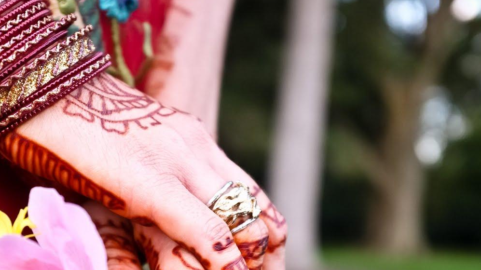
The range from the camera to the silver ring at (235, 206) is 37 cm.
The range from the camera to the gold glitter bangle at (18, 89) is 36 cm.
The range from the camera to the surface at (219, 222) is 36 cm.
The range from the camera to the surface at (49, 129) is 36 cm.
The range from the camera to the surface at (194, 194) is 37 cm.
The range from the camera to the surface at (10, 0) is 36 cm.
